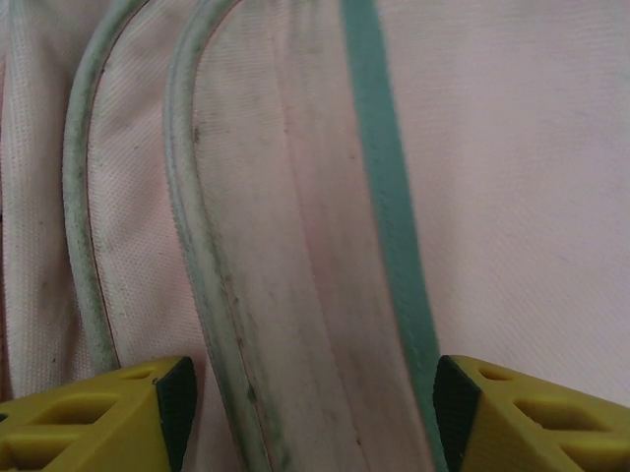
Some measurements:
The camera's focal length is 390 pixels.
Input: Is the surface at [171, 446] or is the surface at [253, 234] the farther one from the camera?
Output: The surface at [253, 234]
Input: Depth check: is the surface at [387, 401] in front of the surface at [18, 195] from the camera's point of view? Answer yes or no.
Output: No
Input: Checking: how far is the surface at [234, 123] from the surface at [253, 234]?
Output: 0.031 m
